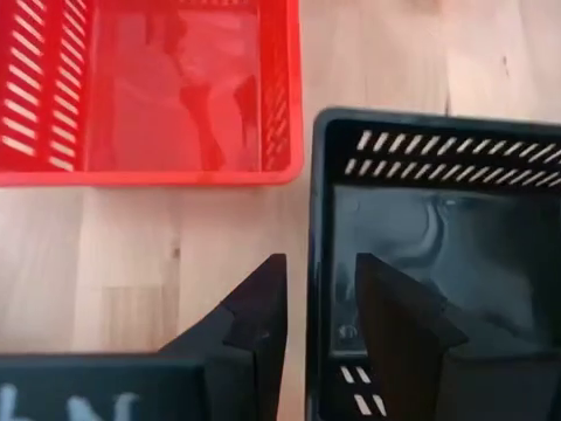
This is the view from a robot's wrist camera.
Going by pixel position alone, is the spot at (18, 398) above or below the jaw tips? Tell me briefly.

In the picture, the spot at (18, 398) is below the jaw tips.

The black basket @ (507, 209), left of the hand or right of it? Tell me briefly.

That's right.

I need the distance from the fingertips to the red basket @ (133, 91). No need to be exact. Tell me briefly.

approx 15 centimetres

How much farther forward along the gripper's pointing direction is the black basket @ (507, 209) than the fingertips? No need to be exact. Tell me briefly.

Still 9 centimetres.

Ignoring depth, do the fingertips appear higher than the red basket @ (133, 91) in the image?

No.

